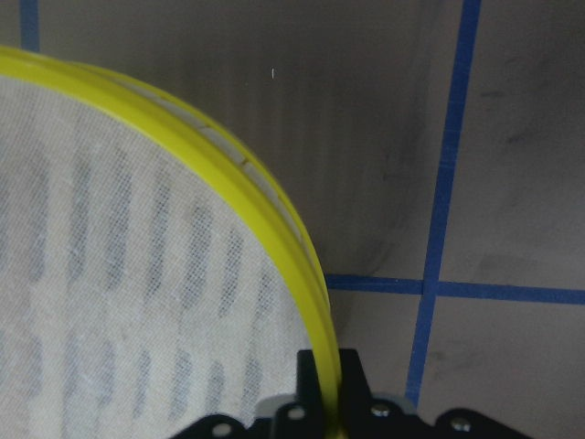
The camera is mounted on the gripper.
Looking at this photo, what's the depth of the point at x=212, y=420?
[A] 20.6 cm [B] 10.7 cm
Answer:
B
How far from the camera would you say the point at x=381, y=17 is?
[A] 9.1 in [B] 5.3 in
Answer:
A
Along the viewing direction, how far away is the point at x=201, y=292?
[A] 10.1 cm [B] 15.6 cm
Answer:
B
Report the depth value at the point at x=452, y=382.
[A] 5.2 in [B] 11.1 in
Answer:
B
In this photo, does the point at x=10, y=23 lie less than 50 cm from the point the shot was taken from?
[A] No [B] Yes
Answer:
B
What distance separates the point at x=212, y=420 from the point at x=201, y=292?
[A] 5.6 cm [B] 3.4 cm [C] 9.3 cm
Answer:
A
